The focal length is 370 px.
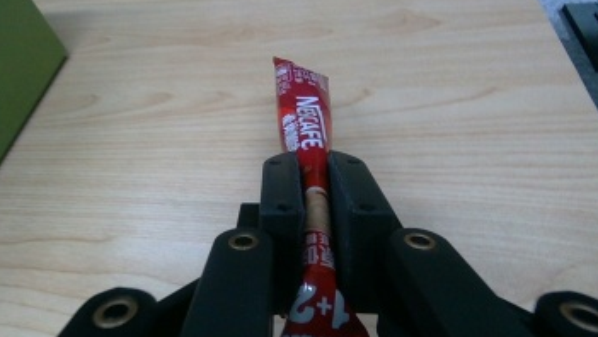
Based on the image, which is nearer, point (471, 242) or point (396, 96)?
point (471, 242)

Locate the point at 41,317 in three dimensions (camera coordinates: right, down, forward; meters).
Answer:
(-0.108, 0.062, 0.146)

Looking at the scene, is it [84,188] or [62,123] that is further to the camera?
[62,123]

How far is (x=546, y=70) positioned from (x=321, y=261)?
0.191 metres

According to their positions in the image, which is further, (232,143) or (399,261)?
(232,143)

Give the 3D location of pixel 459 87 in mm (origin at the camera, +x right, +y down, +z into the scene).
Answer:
(85, -43, 204)

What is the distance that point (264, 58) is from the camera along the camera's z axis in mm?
233

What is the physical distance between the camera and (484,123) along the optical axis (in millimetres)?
188

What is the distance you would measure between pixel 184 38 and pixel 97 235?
0.501 feet

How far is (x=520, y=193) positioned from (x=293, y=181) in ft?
0.392

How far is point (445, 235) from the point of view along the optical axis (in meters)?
0.155

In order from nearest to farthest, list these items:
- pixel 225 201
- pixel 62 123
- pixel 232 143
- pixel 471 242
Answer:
1. pixel 471 242
2. pixel 225 201
3. pixel 232 143
4. pixel 62 123

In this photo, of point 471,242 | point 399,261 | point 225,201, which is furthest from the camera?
point 225,201

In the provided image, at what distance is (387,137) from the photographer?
7.40 inches

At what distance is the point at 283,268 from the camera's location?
8.0 centimetres

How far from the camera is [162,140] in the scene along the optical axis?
0.199 meters

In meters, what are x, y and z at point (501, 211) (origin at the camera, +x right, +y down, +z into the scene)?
(0.084, 0.018, 0.159)

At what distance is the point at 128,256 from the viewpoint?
0.160 m

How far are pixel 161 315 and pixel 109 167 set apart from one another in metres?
0.154

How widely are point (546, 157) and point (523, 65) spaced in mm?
64

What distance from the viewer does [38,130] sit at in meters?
0.213

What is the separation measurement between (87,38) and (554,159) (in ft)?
1.000

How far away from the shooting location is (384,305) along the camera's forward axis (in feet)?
0.254
